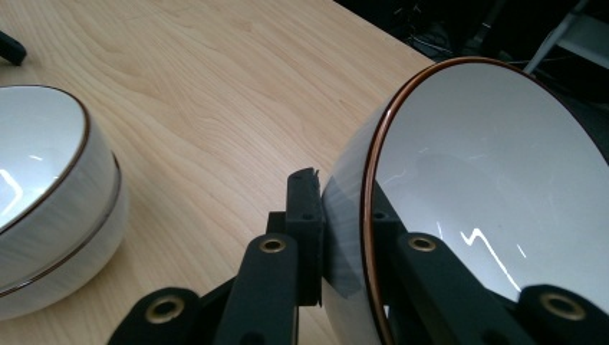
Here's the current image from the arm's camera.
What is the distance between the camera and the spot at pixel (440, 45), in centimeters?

199.1 centimeters

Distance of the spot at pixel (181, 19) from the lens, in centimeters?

41.7 centimeters

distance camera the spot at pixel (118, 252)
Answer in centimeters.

21.7 centimeters

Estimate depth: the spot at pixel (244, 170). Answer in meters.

0.275 meters

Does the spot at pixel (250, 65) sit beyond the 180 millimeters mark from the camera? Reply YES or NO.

YES

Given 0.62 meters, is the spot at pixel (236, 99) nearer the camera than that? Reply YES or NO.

YES

